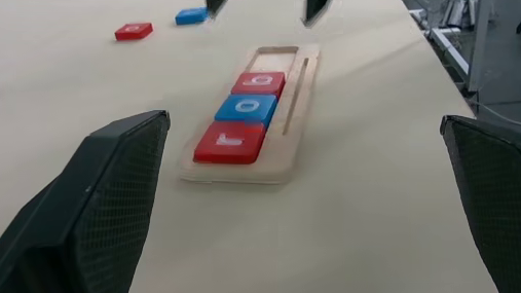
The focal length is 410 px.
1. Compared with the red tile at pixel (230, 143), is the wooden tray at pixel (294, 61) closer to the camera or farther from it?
farther
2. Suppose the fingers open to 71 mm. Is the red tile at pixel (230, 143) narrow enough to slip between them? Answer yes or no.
yes
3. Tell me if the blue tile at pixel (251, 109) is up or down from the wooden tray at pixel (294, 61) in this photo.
down
